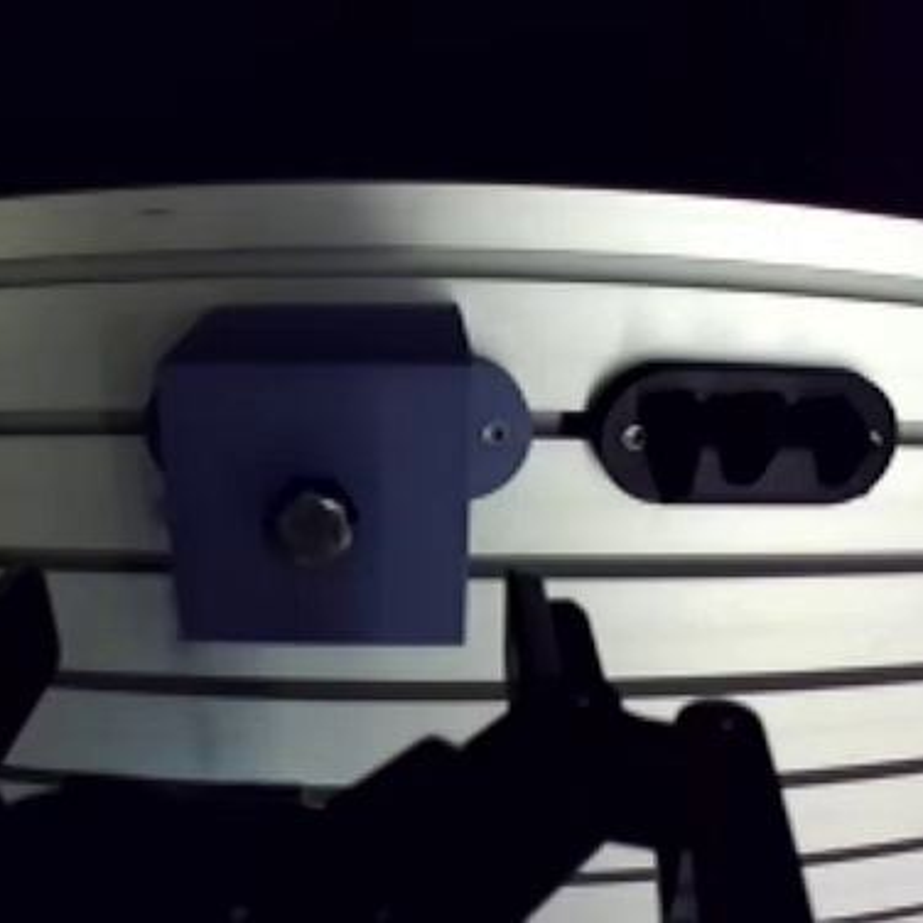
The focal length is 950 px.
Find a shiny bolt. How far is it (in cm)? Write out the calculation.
Position in the image: (310, 521)
Endpoints: (273, 526), (352, 526)
Span in the image = 352 - 273 = 79 px
True span ≈ 1.9 cm
Distance from the camera = focal length × true span / span in the image = 950 × 1.9 / 79 = 22.8 cm
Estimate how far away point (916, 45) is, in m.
0.25
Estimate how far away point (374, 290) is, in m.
0.28
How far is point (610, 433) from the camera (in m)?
0.29
